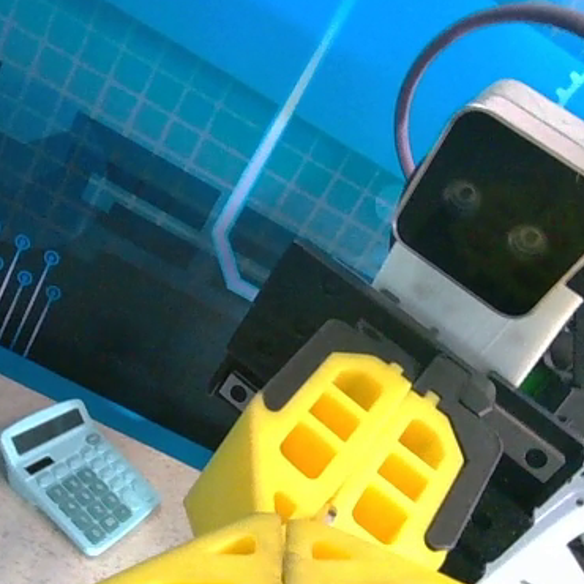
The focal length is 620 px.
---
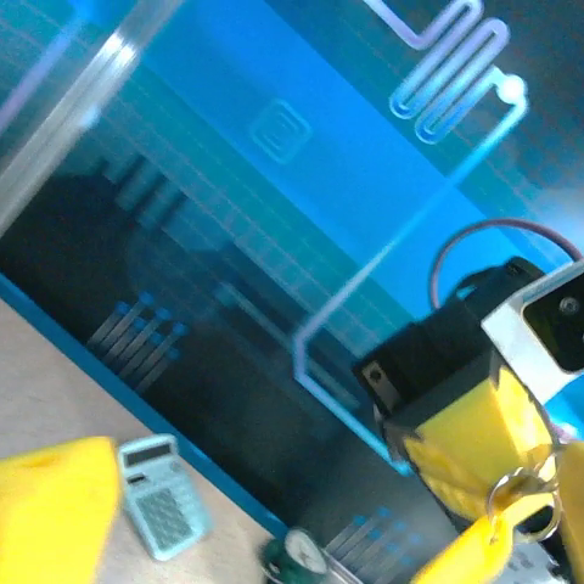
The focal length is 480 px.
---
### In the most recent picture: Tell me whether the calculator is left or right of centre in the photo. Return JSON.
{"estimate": "left"}

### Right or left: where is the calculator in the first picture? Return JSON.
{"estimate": "left"}

